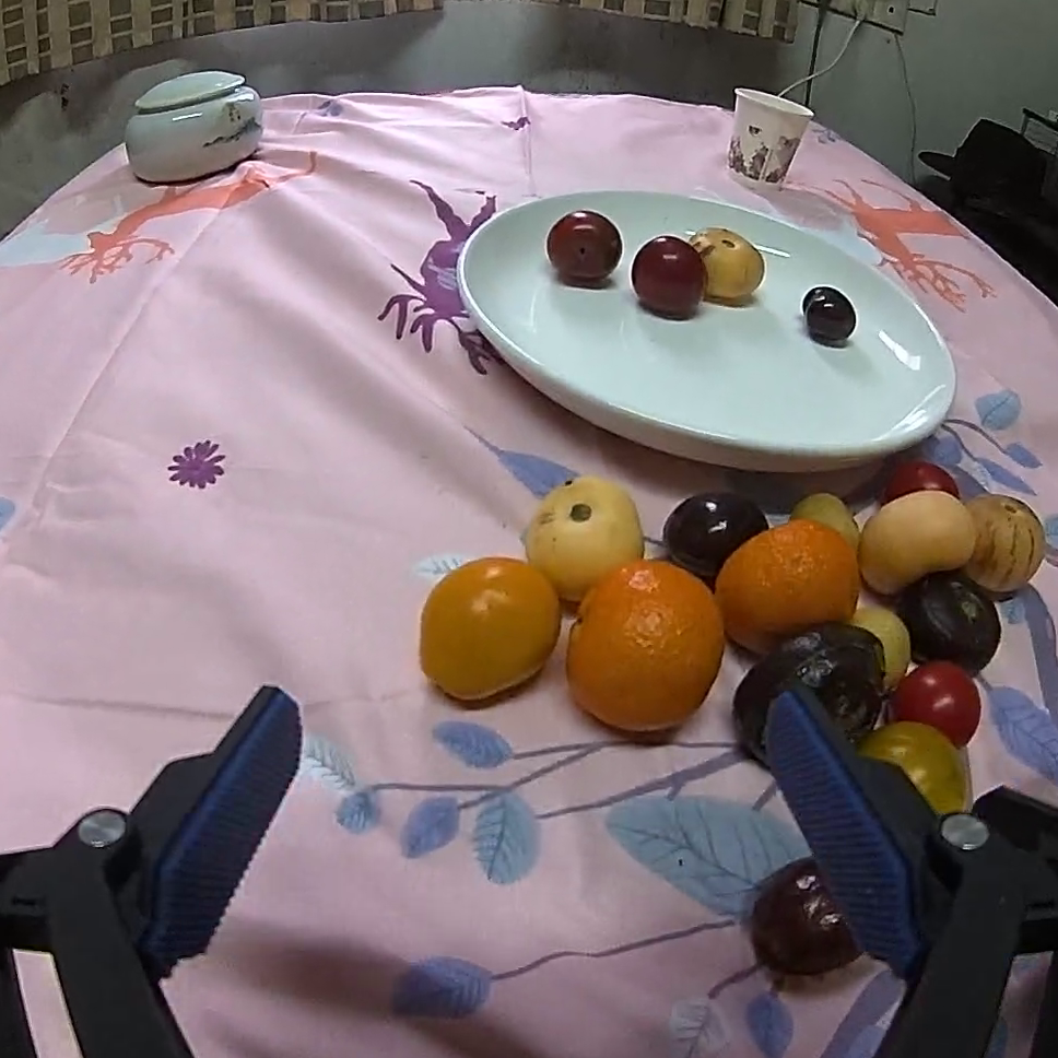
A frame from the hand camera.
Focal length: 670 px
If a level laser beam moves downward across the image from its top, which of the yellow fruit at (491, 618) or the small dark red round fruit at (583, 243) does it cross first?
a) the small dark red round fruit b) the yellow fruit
a
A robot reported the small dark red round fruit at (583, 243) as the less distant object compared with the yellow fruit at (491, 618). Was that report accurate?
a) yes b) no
b
